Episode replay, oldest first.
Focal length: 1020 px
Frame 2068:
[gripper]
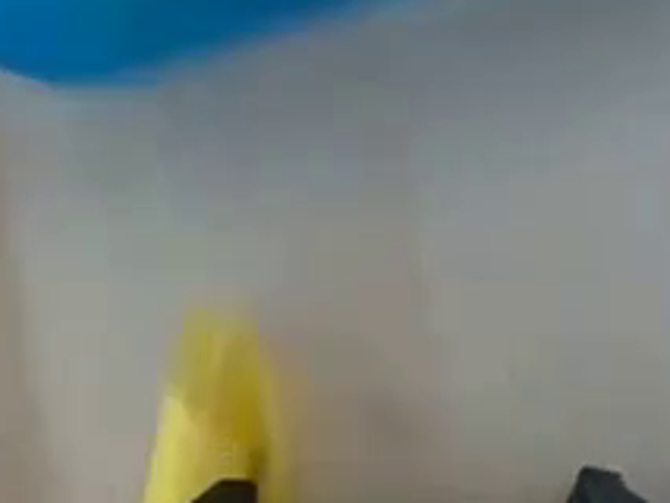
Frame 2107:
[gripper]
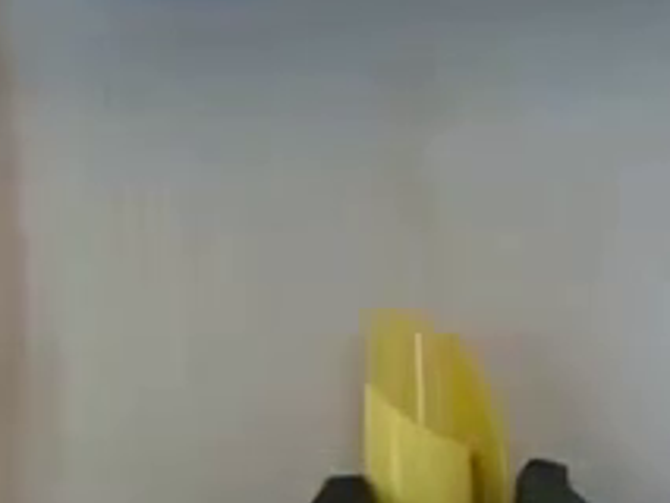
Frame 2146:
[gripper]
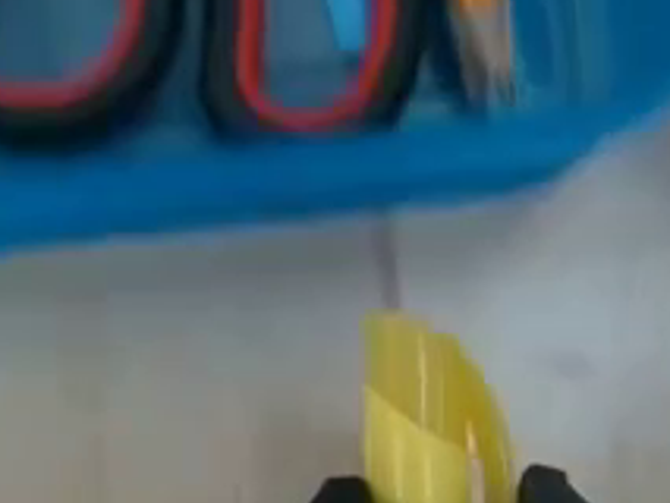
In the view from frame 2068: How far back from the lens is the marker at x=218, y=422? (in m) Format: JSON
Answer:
{"answer_m": 0.110}
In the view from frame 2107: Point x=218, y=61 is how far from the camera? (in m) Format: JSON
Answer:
{"answer_m": 0.114}
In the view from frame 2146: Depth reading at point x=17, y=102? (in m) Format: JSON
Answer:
{"answer_m": 0.138}
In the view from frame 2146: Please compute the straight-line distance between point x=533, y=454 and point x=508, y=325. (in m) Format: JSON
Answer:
{"answer_m": 0.019}
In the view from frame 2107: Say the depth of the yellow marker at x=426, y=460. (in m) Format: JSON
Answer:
{"answer_m": 0.094}
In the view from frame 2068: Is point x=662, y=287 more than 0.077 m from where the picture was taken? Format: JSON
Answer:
{"answer": true}
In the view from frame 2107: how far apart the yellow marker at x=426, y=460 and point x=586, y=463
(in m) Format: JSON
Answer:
{"answer_m": 0.018}
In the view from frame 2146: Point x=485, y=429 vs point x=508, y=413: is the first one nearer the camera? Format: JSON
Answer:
{"answer": true}
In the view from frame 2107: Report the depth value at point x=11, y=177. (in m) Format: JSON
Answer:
{"answer_m": 0.111}
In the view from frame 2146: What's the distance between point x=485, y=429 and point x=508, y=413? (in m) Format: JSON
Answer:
{"answer_m": 0.042}
